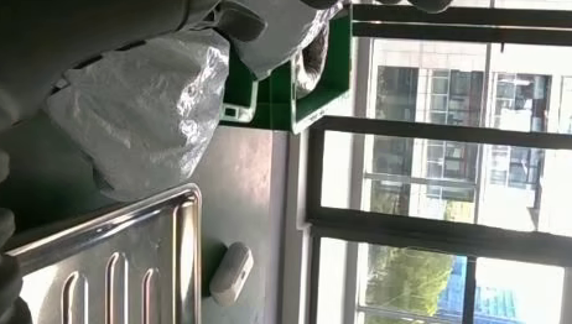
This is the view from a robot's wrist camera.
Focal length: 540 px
The spot at (456, 57) appears at a camera distance of 2.18 meters.
The spot at (412, 276) has a depth from the camera of 2.41 meters.
Relative to the camera, the spot at (467, 233) sits at a depth of 2.22 meters.
